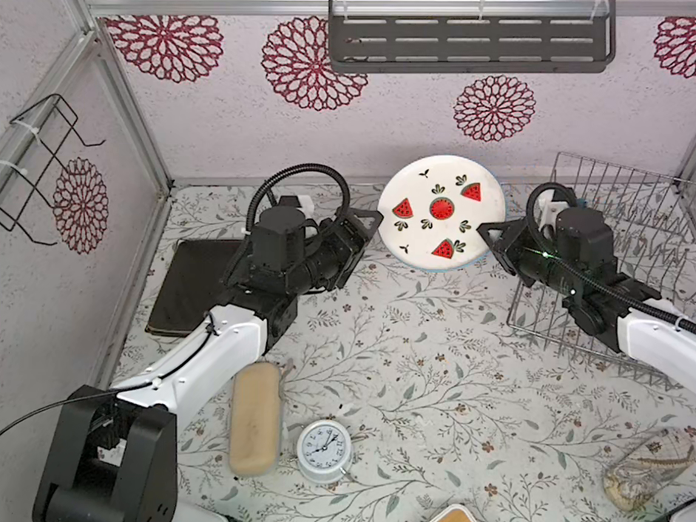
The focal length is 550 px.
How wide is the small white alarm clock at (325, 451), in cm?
8.7
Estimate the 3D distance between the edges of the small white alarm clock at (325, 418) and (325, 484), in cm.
9.3
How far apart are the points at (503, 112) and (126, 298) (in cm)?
85.6
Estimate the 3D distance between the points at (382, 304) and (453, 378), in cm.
19.7
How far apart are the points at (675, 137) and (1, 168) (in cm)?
122.8
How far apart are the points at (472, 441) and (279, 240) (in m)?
0.473
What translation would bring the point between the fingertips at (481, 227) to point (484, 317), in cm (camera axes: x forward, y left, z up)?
16.9, -3.0, -16.6
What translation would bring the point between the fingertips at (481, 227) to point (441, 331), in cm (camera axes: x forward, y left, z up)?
15.1, 5.1, -18.8
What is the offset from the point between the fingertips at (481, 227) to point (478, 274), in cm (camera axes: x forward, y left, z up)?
23.1, -2.8, -9.1
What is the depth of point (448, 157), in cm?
88.8
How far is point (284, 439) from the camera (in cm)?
87.1
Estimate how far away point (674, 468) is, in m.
0.822
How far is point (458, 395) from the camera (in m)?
0.924
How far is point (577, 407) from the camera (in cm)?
91.5
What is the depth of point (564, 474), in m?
0.848
